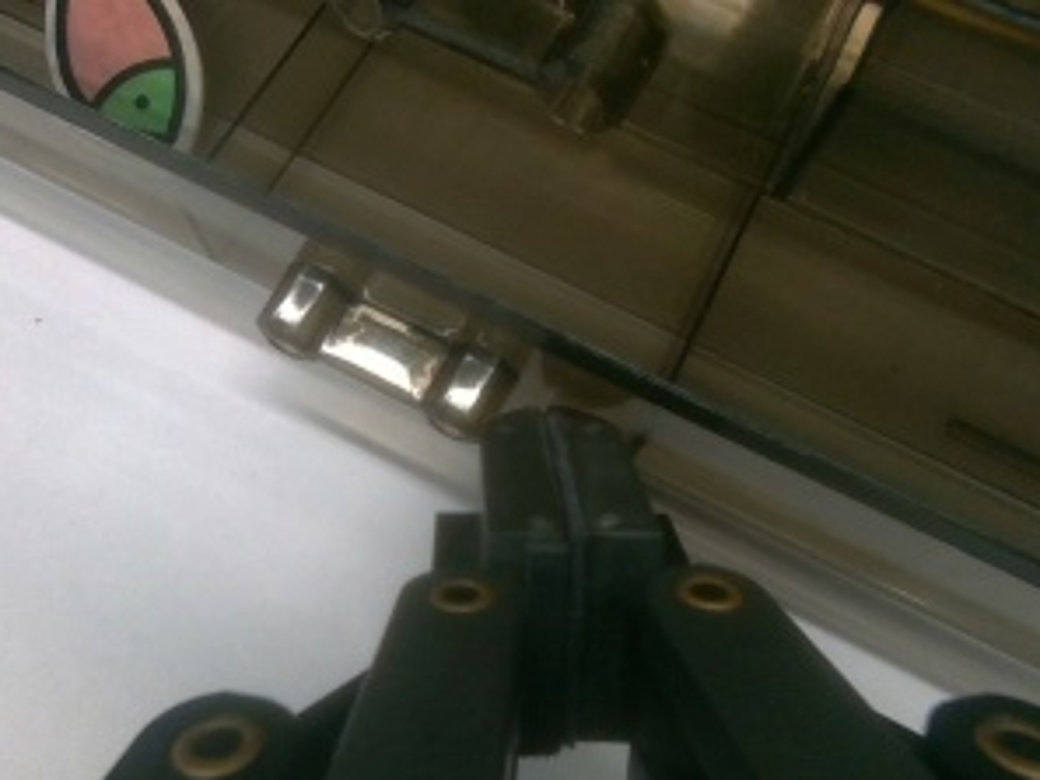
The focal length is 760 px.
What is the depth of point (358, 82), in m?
0.128
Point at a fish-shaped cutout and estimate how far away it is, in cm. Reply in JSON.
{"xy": [124, 47], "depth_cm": 11.1}
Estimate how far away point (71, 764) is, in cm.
10.5
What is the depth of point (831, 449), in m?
0.105
